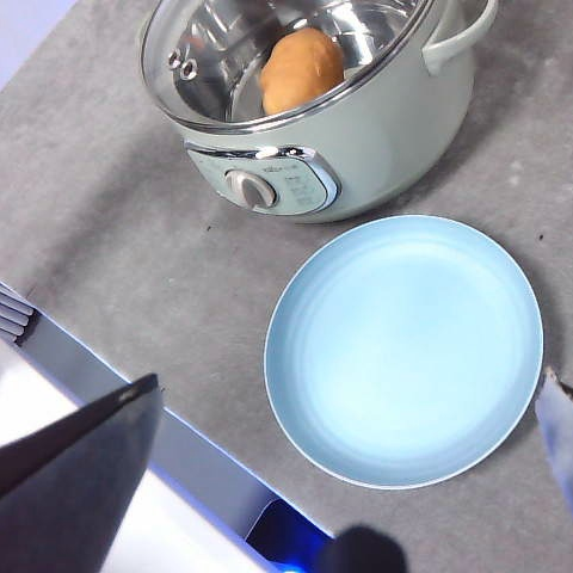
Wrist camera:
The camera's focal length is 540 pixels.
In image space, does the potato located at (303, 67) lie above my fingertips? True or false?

True.

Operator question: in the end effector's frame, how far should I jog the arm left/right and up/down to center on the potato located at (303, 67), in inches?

It's 1.4 inches to the left and 3.1 inches up.

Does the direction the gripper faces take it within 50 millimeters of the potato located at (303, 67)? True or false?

false

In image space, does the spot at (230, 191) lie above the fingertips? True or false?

True.

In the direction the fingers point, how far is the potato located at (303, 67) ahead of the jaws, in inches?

12.7 inches in the pointing direction.

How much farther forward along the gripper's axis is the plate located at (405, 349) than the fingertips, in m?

0.235 meters forward.

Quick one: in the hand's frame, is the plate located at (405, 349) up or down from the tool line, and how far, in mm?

For the arm to point straight at the plate located at (405, 349), its up/down shift in the gripper frame is 114 millimeters down.

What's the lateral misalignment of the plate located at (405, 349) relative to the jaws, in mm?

Maybe 40 millimeters to the right.

